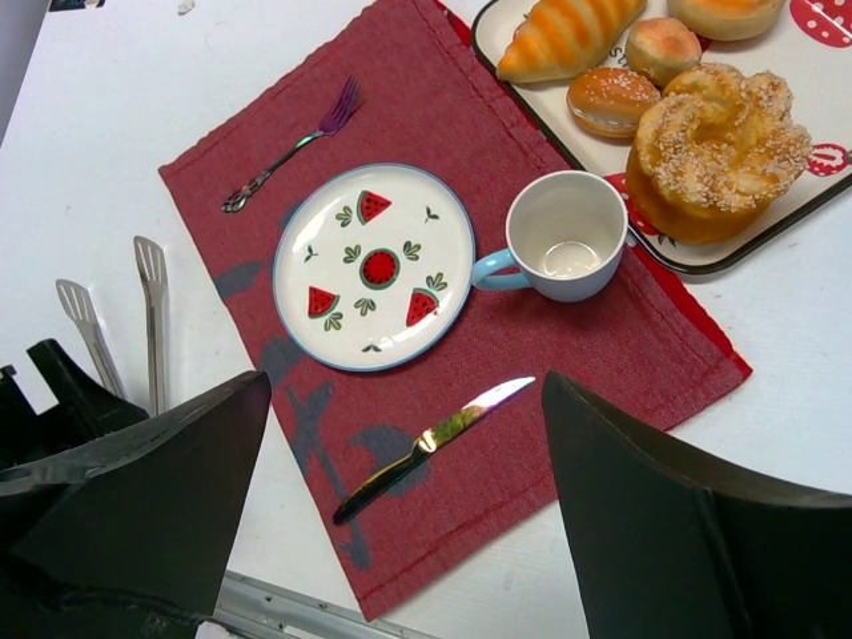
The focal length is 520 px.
### Packing a shelf left to right in the order shown in the photo, does the cup go in before or after the sugared pastry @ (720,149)?
A: before B: after
A: before

### Should the camera swing right or left to carry the sugared pastry away from the centre of the view?
A: left B: right
A: left

### To drag the cup away from the centre of the photo, which way should it be pulled, right or left?
A: right B: left
A: right

